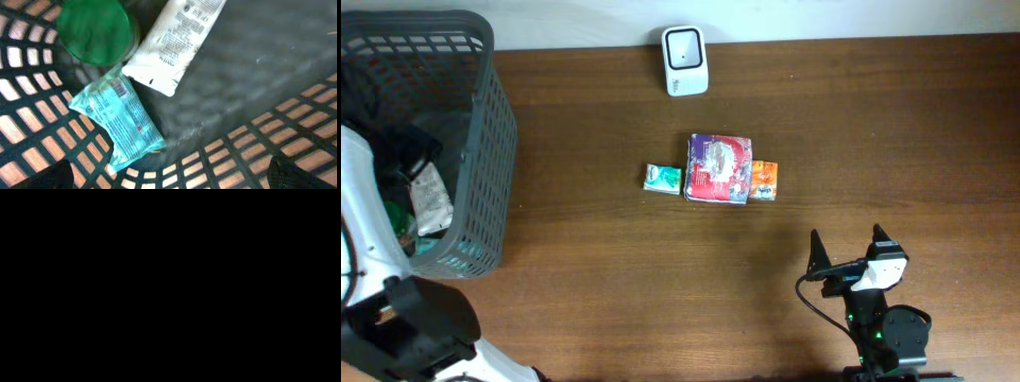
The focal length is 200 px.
Input: What's the depth to the teal plastic packet at (x=119, y=119) (millimeters)?
Output: roughly 238 mm
Input: Please report the left/right offset of the teal plastic packet at (x=119, y=119) from the gripper. [millimeters]
Output: left: 62 mm
